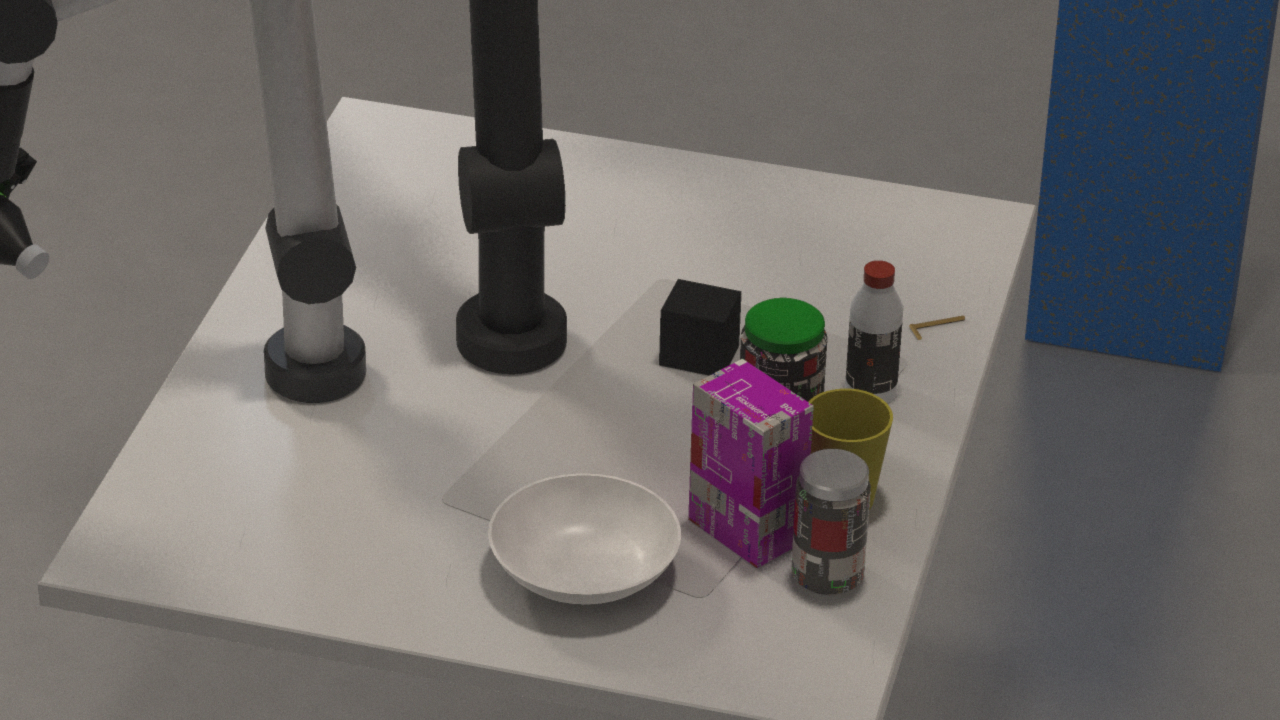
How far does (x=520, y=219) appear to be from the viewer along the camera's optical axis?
3.453 m

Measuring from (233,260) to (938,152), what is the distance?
41.74 inches

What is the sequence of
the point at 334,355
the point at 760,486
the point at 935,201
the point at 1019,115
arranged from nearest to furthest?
1. the point at 760,486
2. the point at 334,355
3. the point at 935,201
4. the point at 1019,115

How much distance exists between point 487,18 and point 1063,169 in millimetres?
1533

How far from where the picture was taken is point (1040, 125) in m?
5.363

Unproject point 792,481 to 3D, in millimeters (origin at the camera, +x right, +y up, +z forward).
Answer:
(140, -111, 3278)

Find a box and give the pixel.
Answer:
(747, 460)

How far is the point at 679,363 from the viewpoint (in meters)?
3.549

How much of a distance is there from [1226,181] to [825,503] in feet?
5.346

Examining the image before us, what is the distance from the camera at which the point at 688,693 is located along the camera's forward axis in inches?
124.57

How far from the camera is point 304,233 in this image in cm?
340.1

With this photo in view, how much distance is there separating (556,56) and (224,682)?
4.956 ft

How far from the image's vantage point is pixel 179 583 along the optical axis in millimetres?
3273

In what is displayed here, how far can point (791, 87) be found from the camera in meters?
5.436

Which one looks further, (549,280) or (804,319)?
(549,280)

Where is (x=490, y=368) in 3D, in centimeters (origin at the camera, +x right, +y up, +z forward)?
(-14.8, -0.8, 354.0)

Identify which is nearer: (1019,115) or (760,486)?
(760,486)

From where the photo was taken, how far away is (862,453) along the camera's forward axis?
10.873 feet
